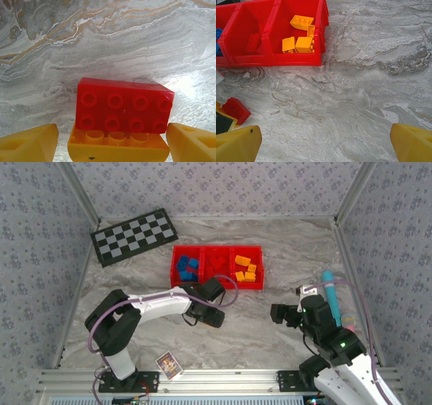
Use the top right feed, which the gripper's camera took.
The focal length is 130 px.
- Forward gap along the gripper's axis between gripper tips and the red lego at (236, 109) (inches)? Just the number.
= 6.8
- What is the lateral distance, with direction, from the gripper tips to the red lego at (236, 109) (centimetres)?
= 20.0 to the left
